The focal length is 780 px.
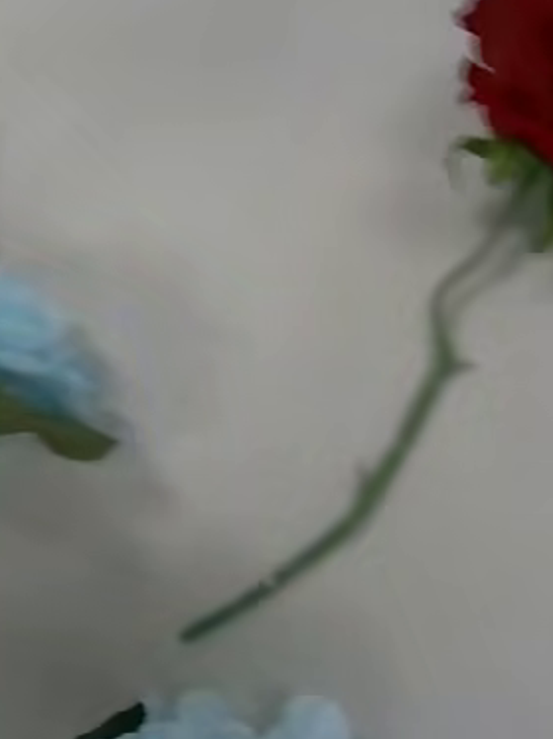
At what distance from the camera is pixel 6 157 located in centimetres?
47.2

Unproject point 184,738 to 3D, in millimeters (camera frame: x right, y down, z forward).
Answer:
(-31, 124, 249)

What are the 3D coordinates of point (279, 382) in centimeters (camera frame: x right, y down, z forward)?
(0.1, 0.6, 34.7)

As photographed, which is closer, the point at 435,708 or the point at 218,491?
the point at 435,708

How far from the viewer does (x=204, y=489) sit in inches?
13.76

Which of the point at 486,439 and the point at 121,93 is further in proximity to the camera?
the point at 121,93

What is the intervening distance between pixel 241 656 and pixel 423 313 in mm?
162

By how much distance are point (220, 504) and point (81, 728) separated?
0.414ft

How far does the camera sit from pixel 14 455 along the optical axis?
16.05 inches

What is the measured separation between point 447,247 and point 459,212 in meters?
0.016

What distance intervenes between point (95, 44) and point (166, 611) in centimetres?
32.5

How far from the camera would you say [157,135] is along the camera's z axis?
42.0cm

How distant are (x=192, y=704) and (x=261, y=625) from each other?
0.045 meters

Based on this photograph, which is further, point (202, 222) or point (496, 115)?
point (202, 222)

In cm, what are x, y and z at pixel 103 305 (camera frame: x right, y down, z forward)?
(-9.0, -3.3, 40.6)

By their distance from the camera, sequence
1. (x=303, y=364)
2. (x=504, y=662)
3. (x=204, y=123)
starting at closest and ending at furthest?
(x=504, y=662), (x=303, y=364), (x=204, y=123)

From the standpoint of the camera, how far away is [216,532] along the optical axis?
1.120 feet

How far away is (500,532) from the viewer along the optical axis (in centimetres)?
28.9

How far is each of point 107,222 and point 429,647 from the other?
27.0 centimetres

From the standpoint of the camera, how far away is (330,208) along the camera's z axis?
1.180 ft

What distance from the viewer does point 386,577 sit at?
303mm

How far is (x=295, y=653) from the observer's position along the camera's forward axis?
1.017ft

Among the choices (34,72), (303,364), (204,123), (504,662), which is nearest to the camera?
(504,662)
